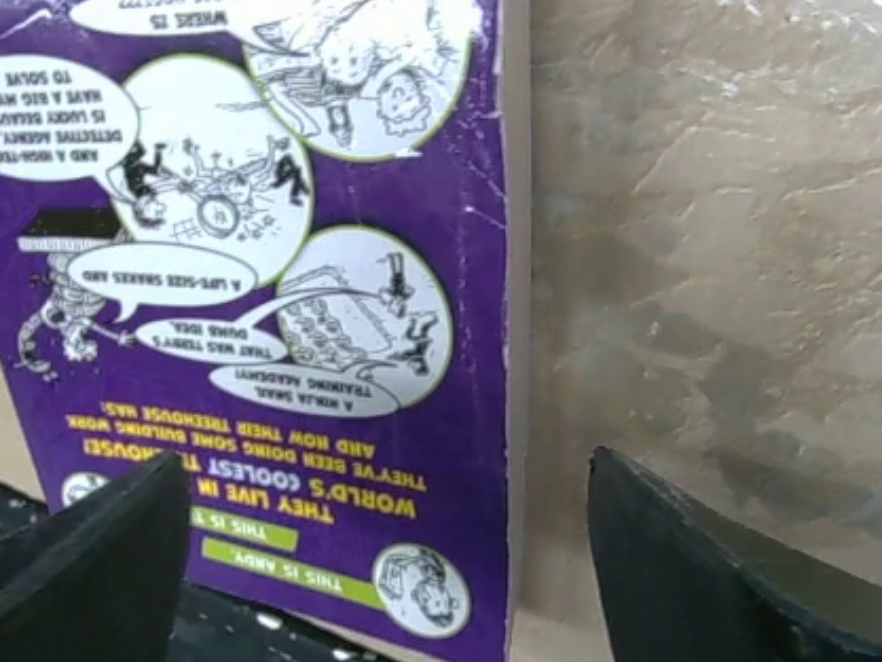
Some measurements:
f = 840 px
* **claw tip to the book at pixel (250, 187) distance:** 5.9 centimeters
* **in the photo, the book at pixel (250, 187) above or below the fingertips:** above
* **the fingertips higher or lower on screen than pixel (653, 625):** higher
